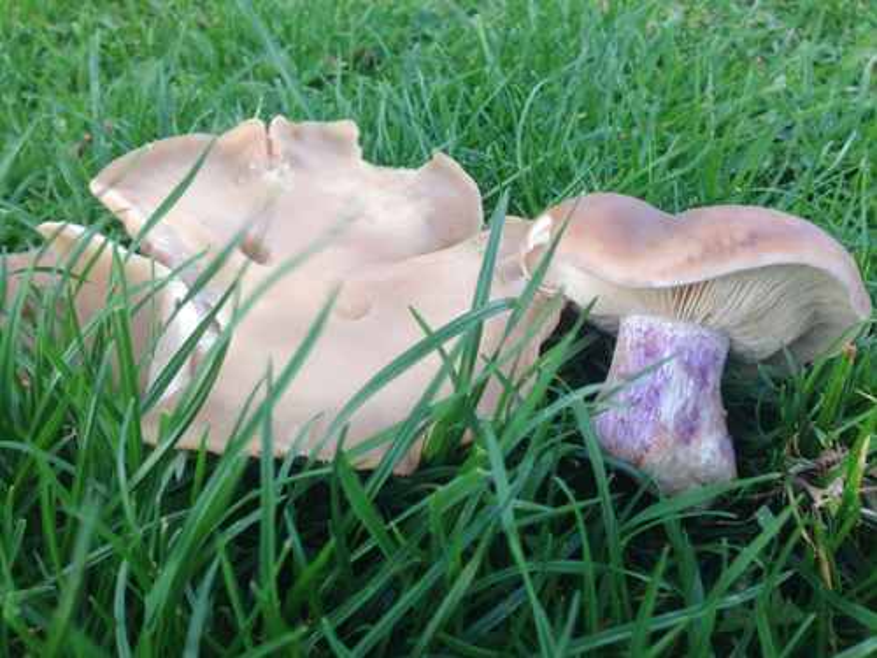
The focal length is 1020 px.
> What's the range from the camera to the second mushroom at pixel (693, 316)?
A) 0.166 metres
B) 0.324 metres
B
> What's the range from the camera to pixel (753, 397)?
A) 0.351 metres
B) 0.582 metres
A
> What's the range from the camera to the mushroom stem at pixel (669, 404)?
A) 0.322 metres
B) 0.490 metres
A
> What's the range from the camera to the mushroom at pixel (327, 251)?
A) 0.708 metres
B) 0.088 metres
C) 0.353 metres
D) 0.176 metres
C
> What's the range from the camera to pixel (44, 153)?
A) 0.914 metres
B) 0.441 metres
B
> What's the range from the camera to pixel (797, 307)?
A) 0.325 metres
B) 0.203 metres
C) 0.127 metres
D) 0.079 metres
A
